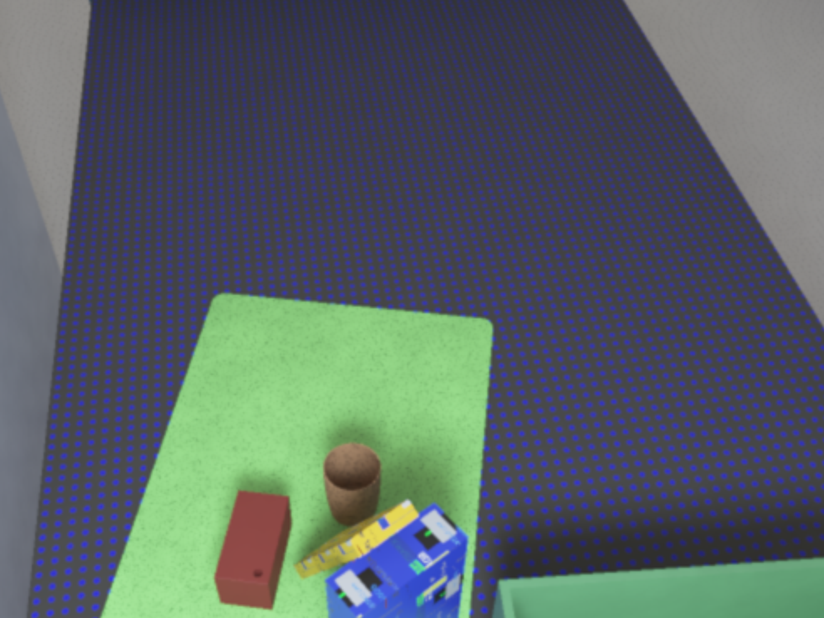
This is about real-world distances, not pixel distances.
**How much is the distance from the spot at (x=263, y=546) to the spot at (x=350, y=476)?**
5 inches.

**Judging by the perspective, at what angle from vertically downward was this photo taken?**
44 degrees.

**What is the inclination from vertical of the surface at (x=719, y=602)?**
0 degrees.

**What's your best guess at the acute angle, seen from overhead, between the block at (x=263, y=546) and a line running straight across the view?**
83 degrees.

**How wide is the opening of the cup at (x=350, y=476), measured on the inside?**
2 inches.

